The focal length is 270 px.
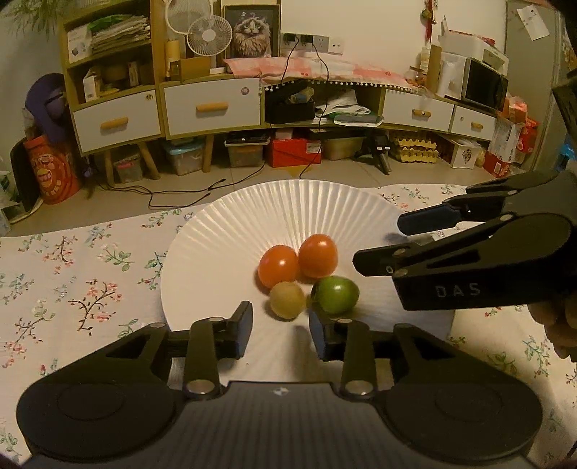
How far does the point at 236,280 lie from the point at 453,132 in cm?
152.1

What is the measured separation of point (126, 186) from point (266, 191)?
1021mm

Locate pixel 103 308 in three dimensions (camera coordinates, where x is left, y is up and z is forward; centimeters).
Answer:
(14.8, -5.2, 18.6)

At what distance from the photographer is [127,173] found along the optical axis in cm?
99.7

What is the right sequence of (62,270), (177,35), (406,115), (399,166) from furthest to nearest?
(399,166) > (406,115) > (177,35) > (62,270)

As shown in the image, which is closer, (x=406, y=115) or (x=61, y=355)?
(x=61, y=355)

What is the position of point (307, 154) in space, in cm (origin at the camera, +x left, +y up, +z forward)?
(-11.7, 40.1, 110.8)

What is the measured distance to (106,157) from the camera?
2.978 feet

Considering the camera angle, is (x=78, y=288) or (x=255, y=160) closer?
(x=78, y=288)

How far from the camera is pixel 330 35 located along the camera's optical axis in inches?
38.81

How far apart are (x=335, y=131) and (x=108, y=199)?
101.3 cm

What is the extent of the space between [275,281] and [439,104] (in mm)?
1377

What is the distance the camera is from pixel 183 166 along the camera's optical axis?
104.1 cm

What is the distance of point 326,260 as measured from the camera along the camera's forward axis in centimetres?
19.7

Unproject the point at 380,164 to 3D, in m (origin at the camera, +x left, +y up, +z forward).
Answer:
(-0.456, 0.378, 1.125)

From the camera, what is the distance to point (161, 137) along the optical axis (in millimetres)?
907

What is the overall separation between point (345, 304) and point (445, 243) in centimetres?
8.6

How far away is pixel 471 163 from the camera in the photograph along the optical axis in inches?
50.69

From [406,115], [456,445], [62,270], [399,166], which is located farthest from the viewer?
[399,166]

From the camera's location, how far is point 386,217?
0.760 ft

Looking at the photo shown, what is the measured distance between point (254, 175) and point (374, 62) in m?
0.90

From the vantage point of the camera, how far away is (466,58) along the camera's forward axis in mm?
860

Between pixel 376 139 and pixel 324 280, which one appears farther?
pixel 376 139
